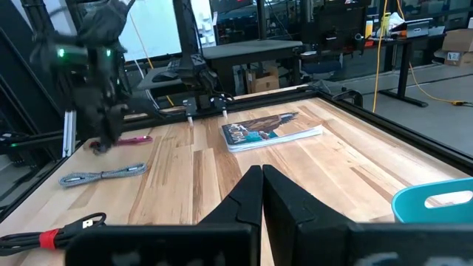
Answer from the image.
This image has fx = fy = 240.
Would a move to the left bring the gripper in line with the red strap @ x=46, y=236? Answer yes or no.
Answer:
Yes
how far do the fingers have to go forward to get to the red strap @ x=46, y=236
Answer:
Approximately 14.3 cm
